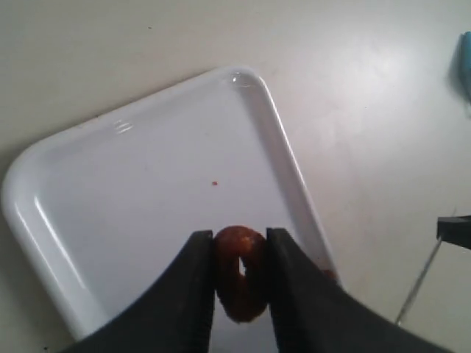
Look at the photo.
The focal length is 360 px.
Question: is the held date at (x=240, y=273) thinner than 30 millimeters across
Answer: yes

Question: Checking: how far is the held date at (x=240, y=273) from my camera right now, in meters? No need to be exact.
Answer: Approximately 0.11 meters.

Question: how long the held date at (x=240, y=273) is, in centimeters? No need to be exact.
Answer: Probably 3 centimeters.

